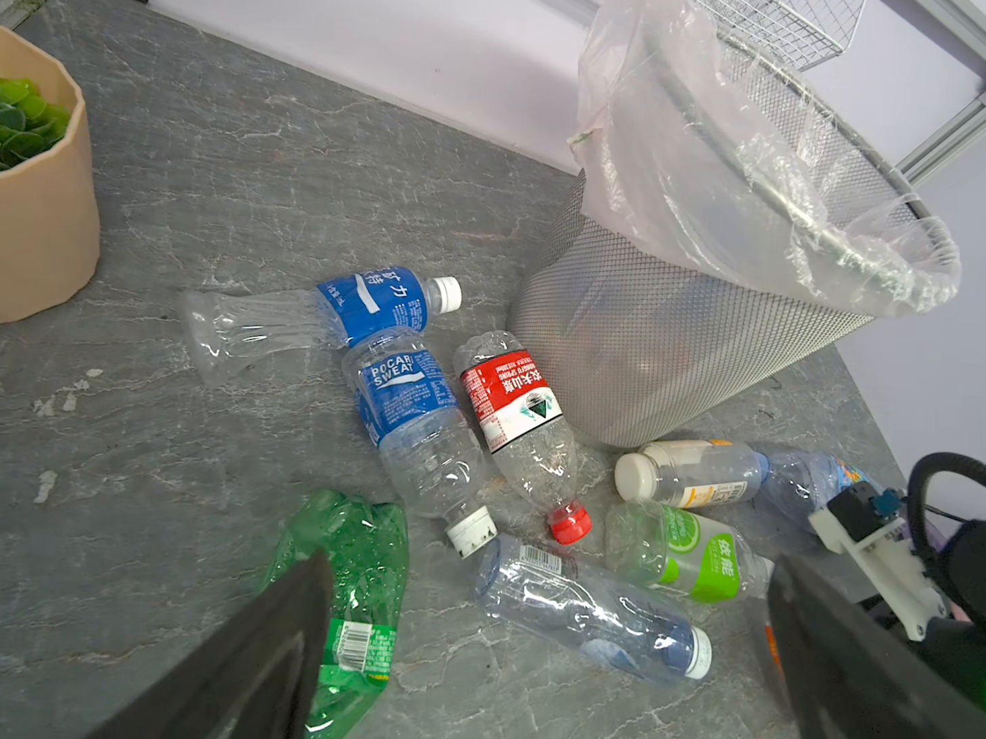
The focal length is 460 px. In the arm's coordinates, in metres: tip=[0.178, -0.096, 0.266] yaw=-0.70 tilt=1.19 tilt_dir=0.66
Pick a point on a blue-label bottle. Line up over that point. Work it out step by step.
Blue-label bottle: at (400, 379)
Where the gripper would land: (346, 672)
Error right in the picture ≈ -0.006 m (as if seen from straight overhead; perspective puts the point's pixel right of the landing spot)
Error up in the picture ≈ 0.159 m
Picture right, in the arm's axes = (cos(yaw), sin(yaw)) = (cos(-0.70), sin(-0.70)) = (0.765, -0.644)
Picture up, in the arm's axes = (-sin(yaw), cos(yaw)) = (0.644, 0.765)
Move = error right * picture right + error up * picture up = -0.006 * (0.765, -0.644) + 0.159 * (0.644, 0.765) = (0.098, 0.125) m
New position = tip + move = (0.178, -0.096) + (0.098, 0.125) = (0.276, 0.029) m
Length of the move = sqrt(0.098^2 + 0.125^2) = 0.159 m
Lined up already (within 0.02 m)? 0.159 >= 0.02, so no
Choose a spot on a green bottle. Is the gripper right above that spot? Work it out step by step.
Green bottle: at (352, 596)
Where the gripper would land: (346, 672)
Error right in the picture ≈ -0.003 m
Error up in the picture ≈ 0.035 m
Picture right, in the arm's axes = (cos(yaw), sin(yaw)) = (cos(-0.70), sin(-0.70)) = (0.765, -0.644)
Picture up, in the arm's axes = (-sin(yaw), cos(yaw)) = (0.644, 0.765)
Move = error right * picture right + error up * picture up = -0.003 * (0.765, -0.644) + 0.035 * (0.644, 0.765) = (0.020, 0.029) m
New position = tip + move = (0.178, -0.096) + (0.020, 0.029) = (0.198, -0.067) m
Length of the move = sqrt(0.020^2 + 0.029^2) = 0.035 m
Lined up (within 0.02 m)? 0.035 >= 0.02, so no
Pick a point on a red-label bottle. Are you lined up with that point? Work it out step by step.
Red-label bottle: at (513, 396)
Where the gripper would land: (346, 672)
Error right in the picture ≈ 0.085 m
Error up in the picture ≈ 0.171 m
Picture right, in the arm's axes = (cos(yaw), sin(yaw)) = (cos(-0.70), sin(-0.70)) = (0.765, -0.644)
Picture up, in the arm's axes = (-sin(yaw), cos(yaw)) = (0.644, 0.765)
Move = error right * picture right + error up * picture up = 0.085 * (0.765, -0.644) + 0.171 * (0.644, 0.765) = (0.175, 0.076) m
New position = tip + move = (0.178, -0.096) + (0.175, 0.076) = (0.353, -0.020) m
Length of the move = sqrt(0.175^2 + 0.076^2) = 0.191 m
Lined up (within 0.02 m)? 0.191 >= 0.02, so no
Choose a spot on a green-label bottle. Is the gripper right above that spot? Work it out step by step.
Green-label bottle: at (702, 557)
Where the gripper would land: (346, 672)
Error right in the picture ≈ 0.253 m
Error up in the picture ≈ 0.073 m
Picture right, in the arm's axes = (cos(yaw), sin(yaw)) = (cos(-0.70), sin(-0.70)) = (0.765, -0.644)
Picture up, in the arm's axes = (-sin(yaw), cos(yaw)) = (0.644, 0.765)
Move = error right * picture right + error up * picture up = 0.253 * (0.765, -0.644) + 0.073 * (0.644, 0.765) = (0.241, -0.107) m
New position = tip + move = (0.178, -0.096) + (0.241, -0.107) = (0.419, -0.203) m
Length of the move = sqrt(0.241^2 + (-0.107)^2) = 0.264 m
Lined up (within 0.02 m)? 0.264 >= 0.02, so no
